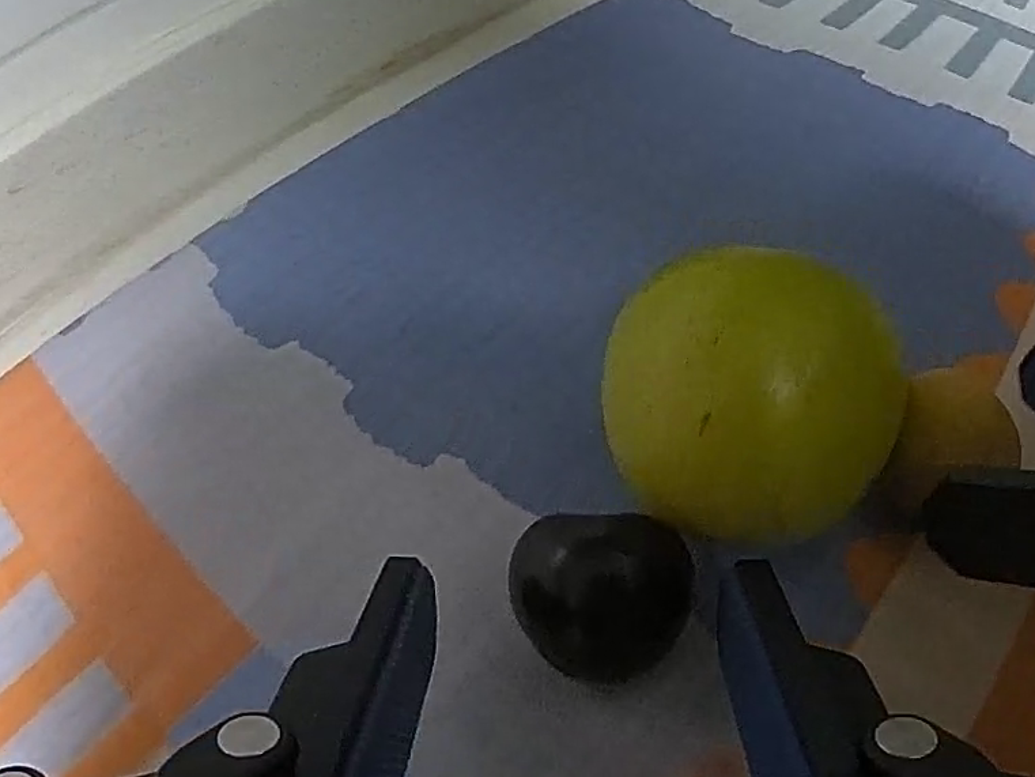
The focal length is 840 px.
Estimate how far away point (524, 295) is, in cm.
18.7
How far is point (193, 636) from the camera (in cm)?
13.3
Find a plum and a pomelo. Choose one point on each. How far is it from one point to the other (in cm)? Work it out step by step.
Plum: pixel (603, 595), depth ≈ 11.7 cm
Pomelo: pixel (752, 393), depth ≈ 11.5 cm
Difference in the image plane ≈ 3.6 cm
Depth difference = 11.7 - 11.5 = 0.2 cm
Straight-line distance = sqrt(difference in the image plane^2 + depth difference^2) = sqrt(3.6^2 + 0.2^2) = 3.6 cm
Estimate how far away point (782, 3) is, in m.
0.29
